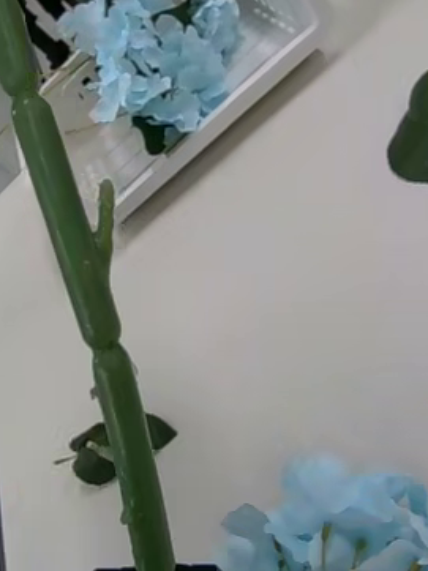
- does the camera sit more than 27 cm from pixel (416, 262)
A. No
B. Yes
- B. Yes
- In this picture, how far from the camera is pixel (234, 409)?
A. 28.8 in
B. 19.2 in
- B. 19.2 in
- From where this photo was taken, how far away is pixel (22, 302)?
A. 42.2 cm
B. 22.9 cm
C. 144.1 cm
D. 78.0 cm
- D. 78.0 cm
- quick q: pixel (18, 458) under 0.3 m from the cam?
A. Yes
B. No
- B. No
